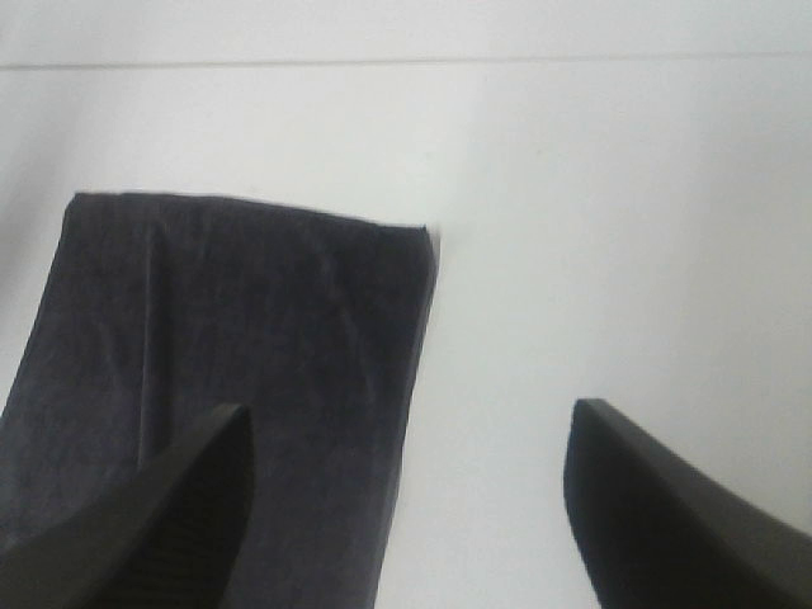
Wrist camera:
Question: Robot, how far forward along the approach axis is the towel at (242, 355) from your fingertips?
Answer: Estimated 0.303 m.

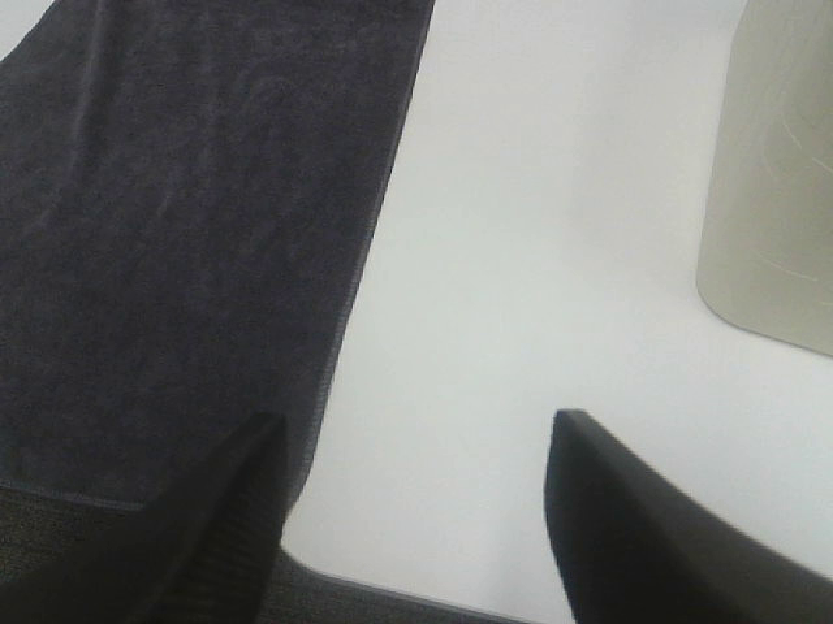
Question: Robot, how far forward along the approach axis is the pale bin at (780, 195) from your fingertips?
Answer: Estimated 0.198 m.

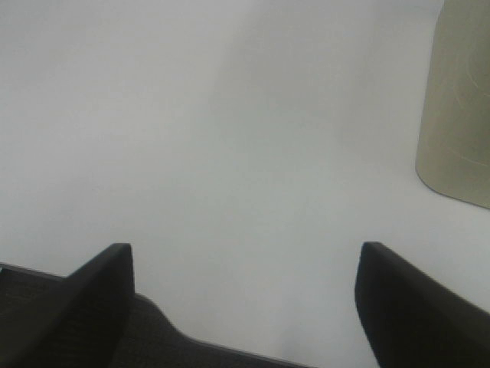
Question: Robot, how far forward along the approach axis is the beige rounded container at (459, 107) from your fingertips?
Answer: Estimated 0.201 m.

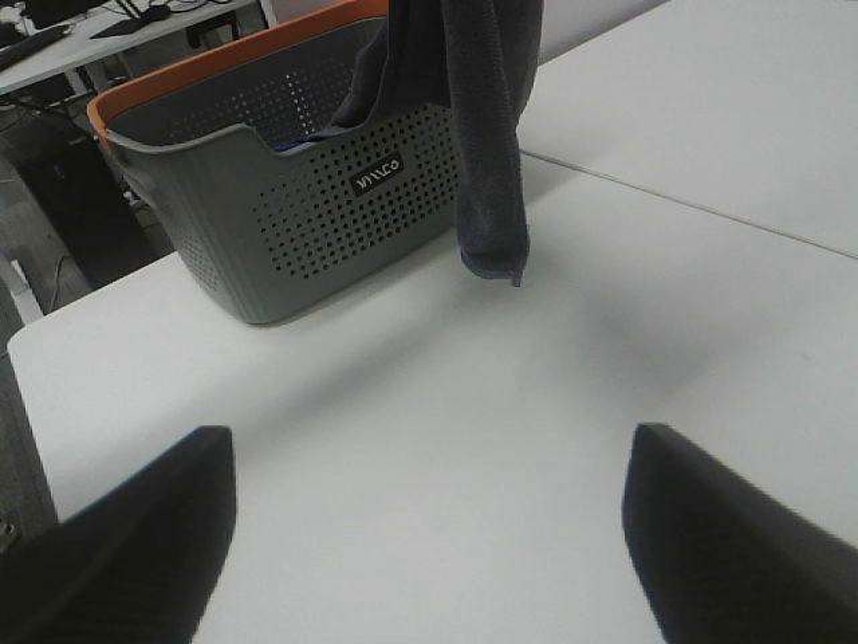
Question: Robot, how far forward along the approach axis is the towel at (489, 121) from your fingertips?
Answer: Estimated 0.244 m.

